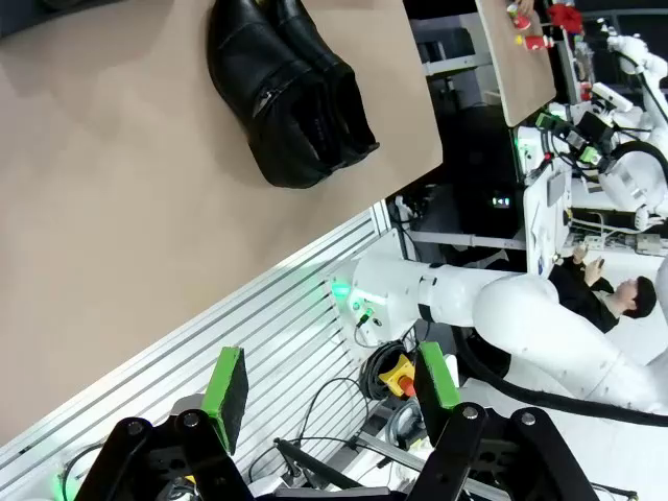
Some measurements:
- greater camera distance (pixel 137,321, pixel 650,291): pixel 650,291
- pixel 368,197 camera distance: 61.3 cm
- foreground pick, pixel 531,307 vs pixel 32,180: pixel 32,180
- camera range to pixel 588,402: 43.2 cm
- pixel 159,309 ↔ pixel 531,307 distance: 50.2 cm
